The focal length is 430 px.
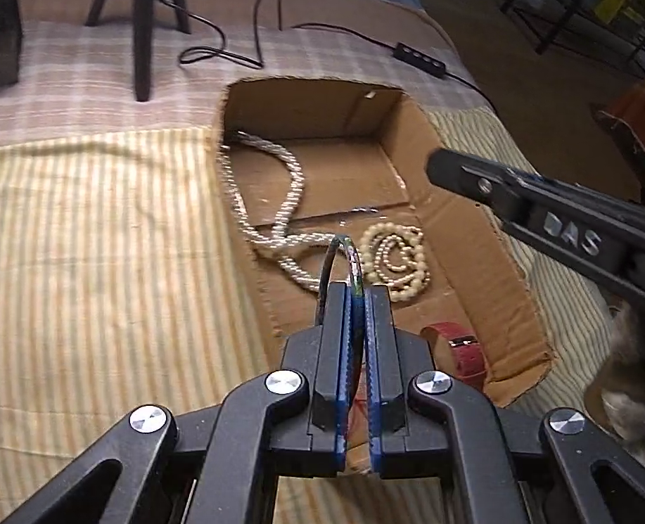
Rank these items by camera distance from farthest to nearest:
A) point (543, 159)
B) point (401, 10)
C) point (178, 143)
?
point (543, 159)
point (401, 10)
point (178, 143)

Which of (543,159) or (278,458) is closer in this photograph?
(278,458)

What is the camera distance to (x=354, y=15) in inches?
19.81

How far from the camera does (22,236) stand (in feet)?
0.793

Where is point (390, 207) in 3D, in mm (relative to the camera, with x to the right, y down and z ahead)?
(57, -45, 356)

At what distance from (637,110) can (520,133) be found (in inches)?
24.99

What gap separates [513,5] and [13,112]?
219.3 centimetres

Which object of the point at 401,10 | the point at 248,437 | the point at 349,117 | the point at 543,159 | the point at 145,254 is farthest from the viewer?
the point at 543,159

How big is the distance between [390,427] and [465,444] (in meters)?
0.016

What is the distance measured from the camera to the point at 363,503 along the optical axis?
24.2 cm

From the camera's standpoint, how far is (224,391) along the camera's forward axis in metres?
0.249

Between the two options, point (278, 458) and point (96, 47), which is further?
point (96, 47)

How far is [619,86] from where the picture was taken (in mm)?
1792

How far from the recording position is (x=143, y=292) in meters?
0.260

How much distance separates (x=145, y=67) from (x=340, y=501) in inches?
14.19

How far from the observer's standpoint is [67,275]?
24.6 centimetres

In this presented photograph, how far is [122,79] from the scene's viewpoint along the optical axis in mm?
333

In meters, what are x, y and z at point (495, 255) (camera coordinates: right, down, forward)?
(0.126, -0.002, 0.301)

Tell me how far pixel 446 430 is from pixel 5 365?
0.252 metres

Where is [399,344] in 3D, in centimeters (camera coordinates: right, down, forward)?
(1.7, 1.9, 9.9)

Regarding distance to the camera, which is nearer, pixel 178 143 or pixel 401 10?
pixel 178 143

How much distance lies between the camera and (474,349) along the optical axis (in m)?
0.246

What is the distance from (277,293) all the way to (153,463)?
0.226 meters
